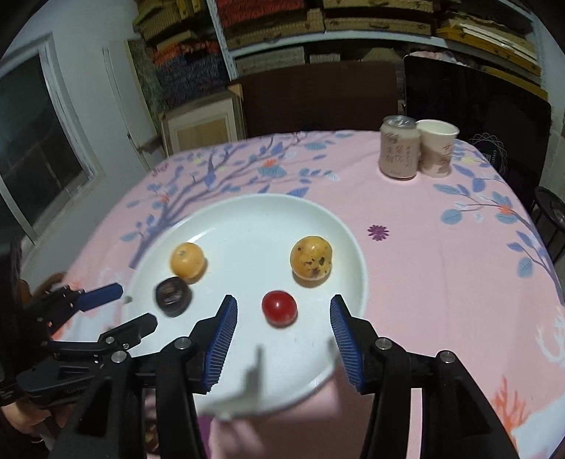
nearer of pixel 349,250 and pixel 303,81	pixel 349,250
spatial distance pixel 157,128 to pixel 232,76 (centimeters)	68
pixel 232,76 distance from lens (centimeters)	108
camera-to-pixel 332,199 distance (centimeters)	32
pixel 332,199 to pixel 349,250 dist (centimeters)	12
